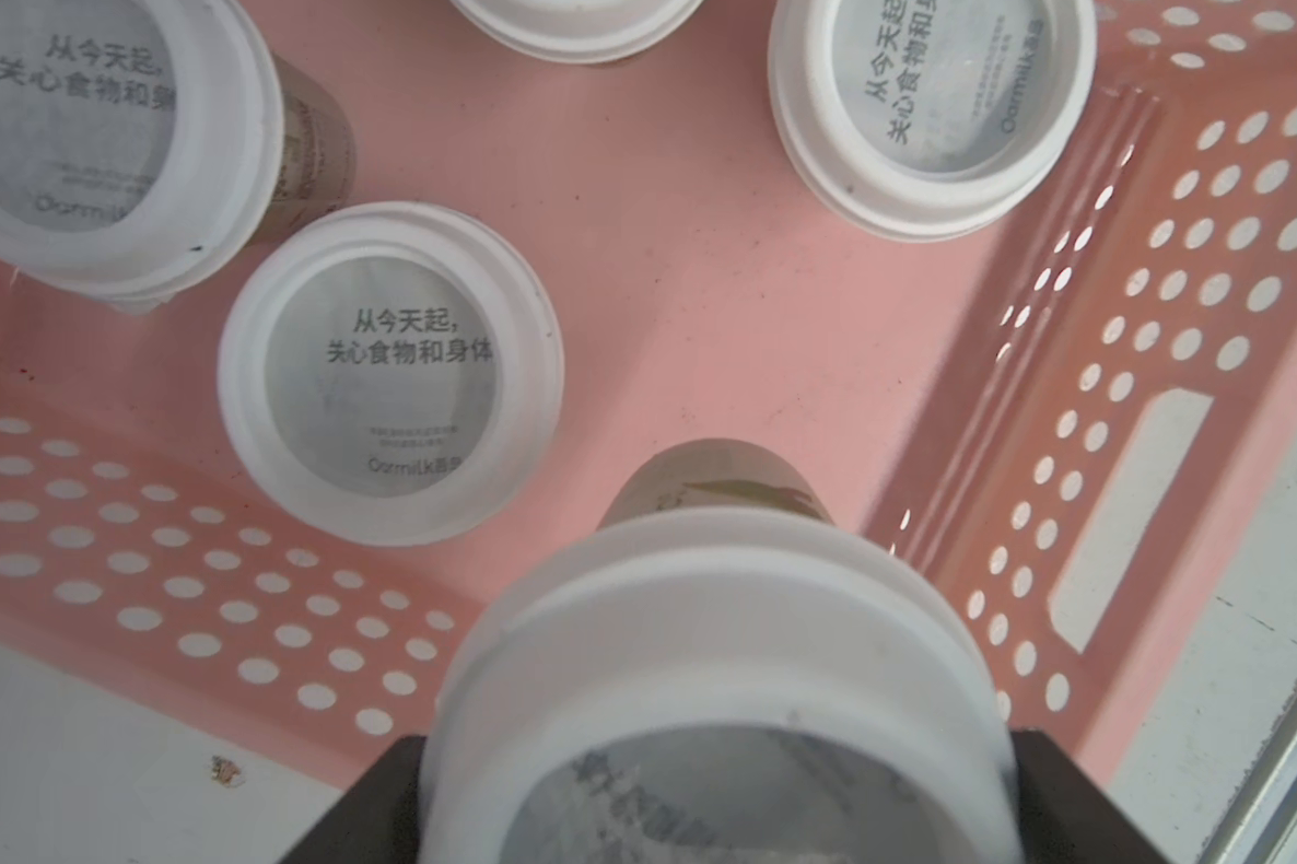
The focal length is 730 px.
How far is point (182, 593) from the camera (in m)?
0.184
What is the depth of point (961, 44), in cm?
16.8
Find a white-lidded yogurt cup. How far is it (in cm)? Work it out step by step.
Location: (393, 345)
Opposite edges: (229, 315), (554, 428)
Apparent size = √((554 - 229)² + (428 - 315)²) = 344 px
Actual size ≈ 7.3 cm
Depth = focal length · actual size / apparent size = 730 · 7.3 / 344 = 15.5 cm
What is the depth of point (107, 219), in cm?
15.5
